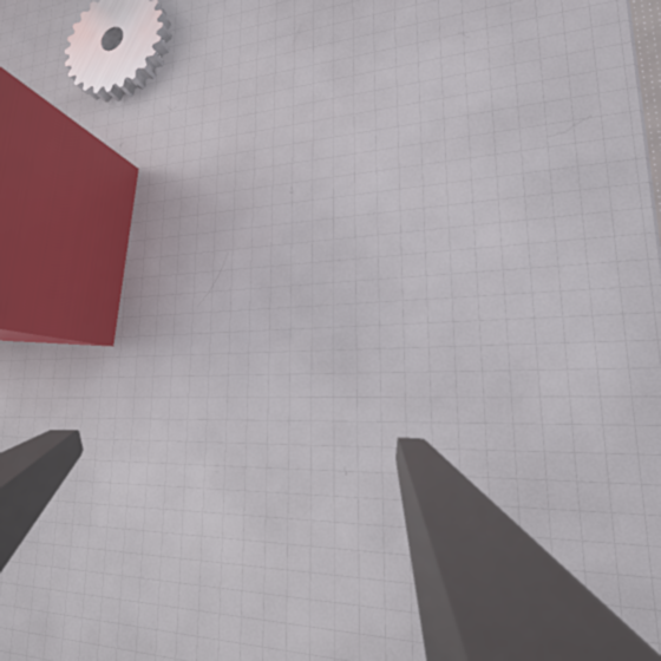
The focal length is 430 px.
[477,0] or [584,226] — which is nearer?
[584,226]

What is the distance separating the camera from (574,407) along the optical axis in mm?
145

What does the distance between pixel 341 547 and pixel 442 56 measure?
0.197 metres

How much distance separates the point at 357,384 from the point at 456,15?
0.156 metres

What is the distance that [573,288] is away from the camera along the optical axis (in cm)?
15.0

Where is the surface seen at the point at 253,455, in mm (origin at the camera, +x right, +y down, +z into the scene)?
(-31, 50, 172)

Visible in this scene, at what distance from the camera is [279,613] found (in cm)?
16.0

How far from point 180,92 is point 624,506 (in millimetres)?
251

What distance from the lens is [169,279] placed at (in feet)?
0.642

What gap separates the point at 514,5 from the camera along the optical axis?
0.564ft

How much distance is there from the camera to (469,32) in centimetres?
17.5

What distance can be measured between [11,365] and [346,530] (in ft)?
0.594

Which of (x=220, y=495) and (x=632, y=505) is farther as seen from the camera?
(x=220, y=495)

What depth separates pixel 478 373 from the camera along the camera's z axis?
15.4cm

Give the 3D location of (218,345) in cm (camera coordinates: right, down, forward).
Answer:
(-4.8, 0.6, 18.4)

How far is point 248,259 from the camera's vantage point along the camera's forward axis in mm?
186

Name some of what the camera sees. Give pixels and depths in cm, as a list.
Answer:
- gear (126, 60): 21.3 cm
